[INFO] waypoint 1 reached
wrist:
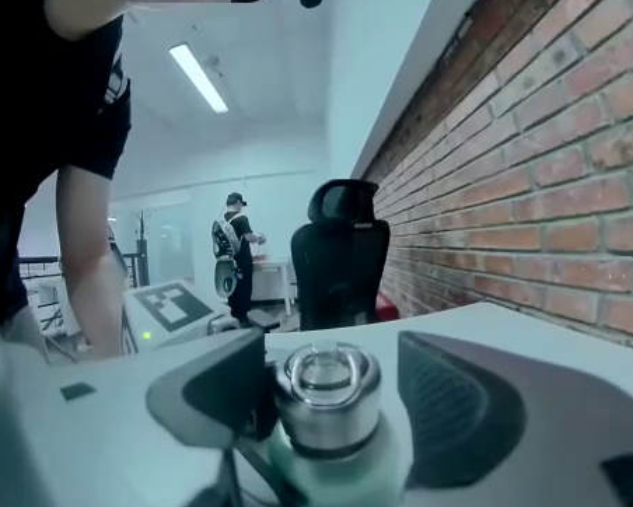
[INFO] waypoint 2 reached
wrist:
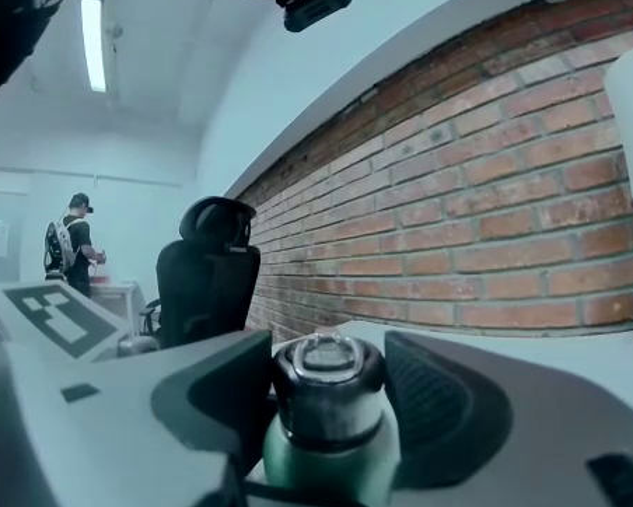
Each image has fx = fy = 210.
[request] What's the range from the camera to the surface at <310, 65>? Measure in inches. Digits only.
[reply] 23.0
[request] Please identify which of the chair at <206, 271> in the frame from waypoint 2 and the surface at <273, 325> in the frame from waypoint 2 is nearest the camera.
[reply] chair at <206, 271> in the frame from waypoint 2
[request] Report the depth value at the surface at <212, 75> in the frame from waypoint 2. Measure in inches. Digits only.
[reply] 76.7
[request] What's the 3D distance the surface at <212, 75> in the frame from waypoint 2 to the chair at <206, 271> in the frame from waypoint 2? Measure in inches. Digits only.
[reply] 109.5
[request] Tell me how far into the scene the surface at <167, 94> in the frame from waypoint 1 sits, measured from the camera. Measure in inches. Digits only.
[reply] 91.3
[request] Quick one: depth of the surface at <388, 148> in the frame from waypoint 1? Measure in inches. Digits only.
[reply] 40.2
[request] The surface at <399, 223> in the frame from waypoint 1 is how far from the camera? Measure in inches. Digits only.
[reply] 40.9
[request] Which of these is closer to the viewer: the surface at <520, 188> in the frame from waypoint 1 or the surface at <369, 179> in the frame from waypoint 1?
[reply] surface at <520, 188> in the frame from waypoint 1
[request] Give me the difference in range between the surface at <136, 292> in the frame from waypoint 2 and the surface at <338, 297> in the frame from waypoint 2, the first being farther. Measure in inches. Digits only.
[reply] 68.6
